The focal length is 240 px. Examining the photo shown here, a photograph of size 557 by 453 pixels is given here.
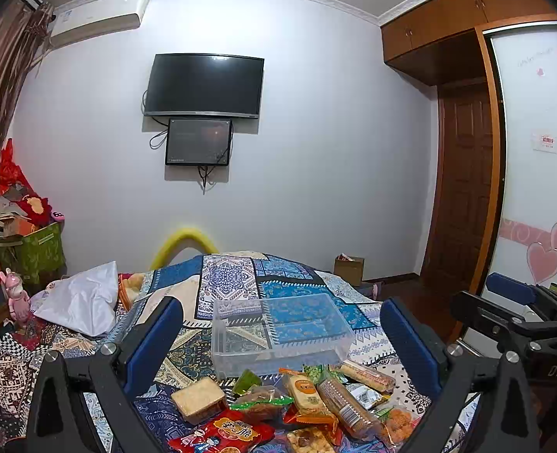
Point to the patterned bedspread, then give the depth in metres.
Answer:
(236, 278), 0.683 metres

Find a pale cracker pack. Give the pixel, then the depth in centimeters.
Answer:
(198, 400), 26.3 centimeters

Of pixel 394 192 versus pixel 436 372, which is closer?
pixel 436 372

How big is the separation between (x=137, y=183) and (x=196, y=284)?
1.03 metres

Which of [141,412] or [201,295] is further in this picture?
[201,295]

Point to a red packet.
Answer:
[222, 443]

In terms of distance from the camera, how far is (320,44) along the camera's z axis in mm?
1397

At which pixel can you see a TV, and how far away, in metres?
[204,86], 1.220 metres

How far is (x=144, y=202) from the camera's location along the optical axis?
4.397ft

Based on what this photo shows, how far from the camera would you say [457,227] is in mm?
1657

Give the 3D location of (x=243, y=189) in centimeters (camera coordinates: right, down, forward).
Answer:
(-22.5, -23.9, 151.0)

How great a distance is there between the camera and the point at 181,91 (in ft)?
3.89

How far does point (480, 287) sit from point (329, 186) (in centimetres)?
122.7

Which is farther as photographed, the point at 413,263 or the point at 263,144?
the point at 413,263

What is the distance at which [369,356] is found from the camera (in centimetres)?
41.0

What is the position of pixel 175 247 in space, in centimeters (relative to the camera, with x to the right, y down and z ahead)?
(-66.8, 13.3, 143.7)

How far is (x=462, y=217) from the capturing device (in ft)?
5.26

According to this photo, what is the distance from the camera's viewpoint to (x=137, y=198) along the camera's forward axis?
132.1 cm

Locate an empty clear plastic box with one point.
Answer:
(280,331)

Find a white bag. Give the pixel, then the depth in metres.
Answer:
(84, 298), 0.653 metres

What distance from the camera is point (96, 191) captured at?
3.990 ft

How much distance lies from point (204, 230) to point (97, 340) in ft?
3.31

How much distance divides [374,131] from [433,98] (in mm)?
946
